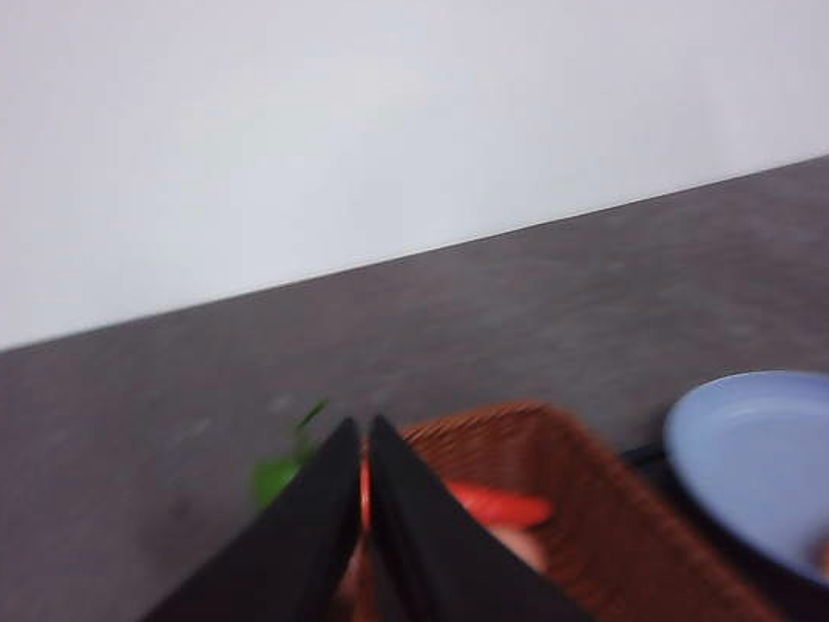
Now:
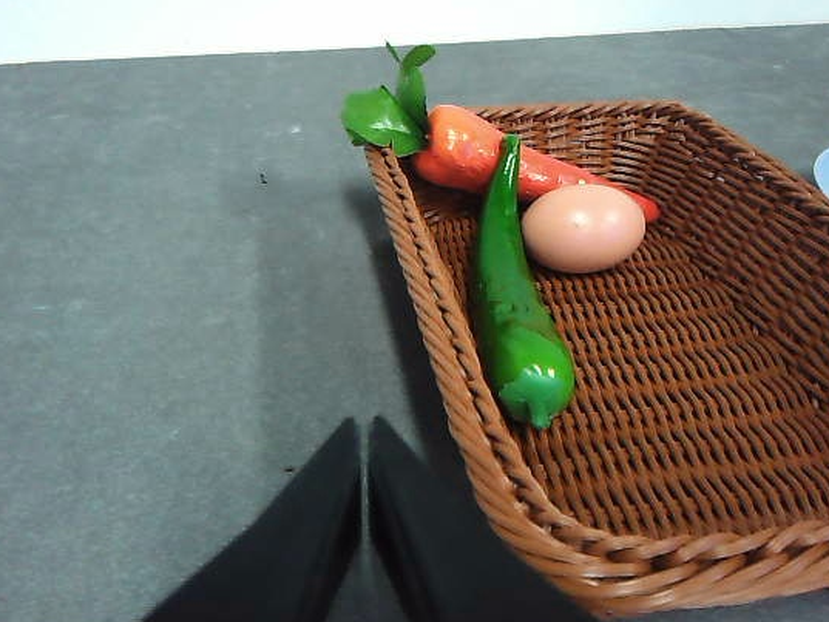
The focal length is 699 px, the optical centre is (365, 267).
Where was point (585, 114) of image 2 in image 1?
[473, 425]
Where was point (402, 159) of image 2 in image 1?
hidden
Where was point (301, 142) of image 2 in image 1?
[211, 446]
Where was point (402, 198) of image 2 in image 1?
hidden
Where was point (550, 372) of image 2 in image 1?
out of view
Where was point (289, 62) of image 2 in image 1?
[181, 325]
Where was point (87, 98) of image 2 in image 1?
out of view
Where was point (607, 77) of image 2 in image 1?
[476, 303]
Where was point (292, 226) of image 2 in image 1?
hidden
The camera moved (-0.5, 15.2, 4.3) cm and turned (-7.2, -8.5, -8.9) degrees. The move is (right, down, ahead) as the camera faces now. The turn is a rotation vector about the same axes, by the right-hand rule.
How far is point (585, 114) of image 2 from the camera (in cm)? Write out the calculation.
Match in image 1: (473, 425)
Lens distortion: small
Corrected for the turn = (473, 425) rotated by (7.2, 8.5, 8.9) degrees = (559, 361)
Disparity in y = 361 − 114 = 247 px
Pixels from centre = 361 − 267 = 94 px
Depth = (focal length × move down − pixels from centre × move ahead) ÷ disparity = (699 × 15.2 − 94 × 4.3) ÷ 247 = (10624.8 − 404.2) ÷ 247 = 10220.6 ÷ 247 = 41.4 cm
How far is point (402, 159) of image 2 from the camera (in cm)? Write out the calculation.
Match in image 1: hidden, so can't triangulate
Depth ≈ 37.1 cm
